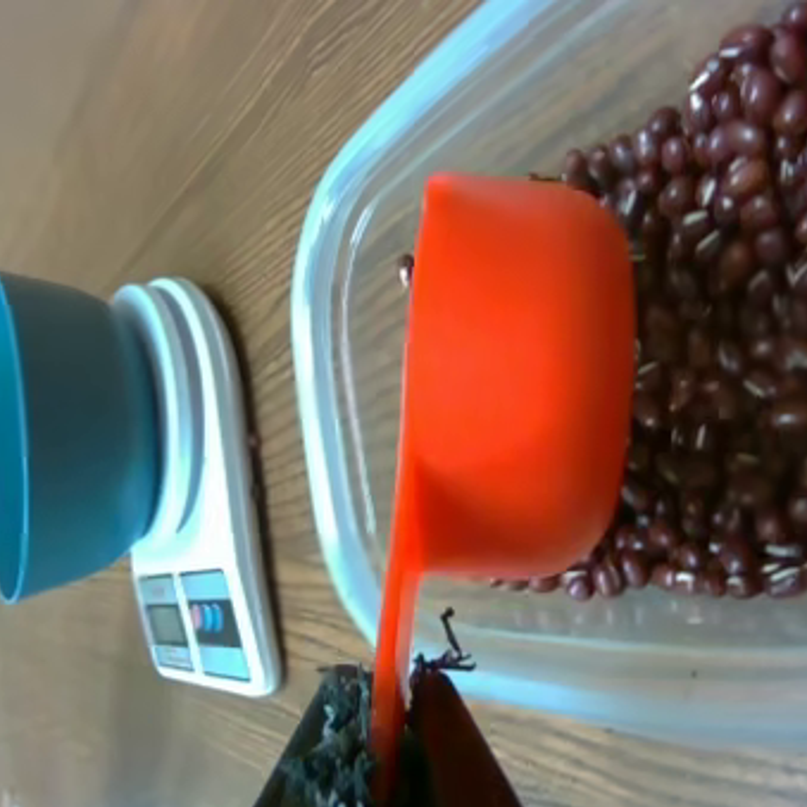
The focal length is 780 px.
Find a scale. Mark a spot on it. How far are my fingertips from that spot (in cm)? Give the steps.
Where the fingertips would meet: pixel (406, 709), depth ≈ 9.5 cm
Scale: pixel (201, 572), depth ≈ 38.5 cm
Ahead = object depth − fingertip depth = 38.5 − 9.5 = 29.0 cm
Right of the fingertips ≈ -10.3 cm
Down from the fingertips ≈ 3.9 cm
Straight-line distance = √(ahead² + right² + down²) = √(29.0² + (-10.3)² + 3.9²) = 31.0 cm
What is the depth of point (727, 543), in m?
0.141
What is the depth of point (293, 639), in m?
0.355
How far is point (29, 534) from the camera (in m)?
0.327
